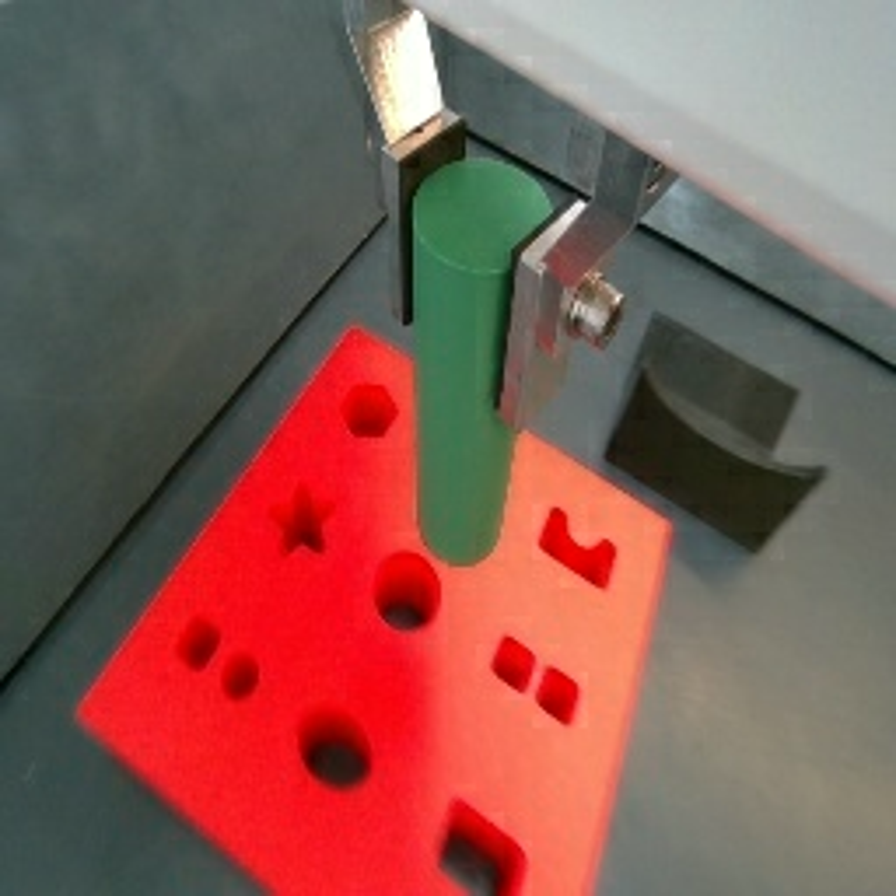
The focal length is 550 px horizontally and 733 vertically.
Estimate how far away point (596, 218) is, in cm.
11.1
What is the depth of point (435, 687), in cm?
27.0
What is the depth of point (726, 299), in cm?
51.9
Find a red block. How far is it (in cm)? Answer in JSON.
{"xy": [341, 708], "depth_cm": 26.1}
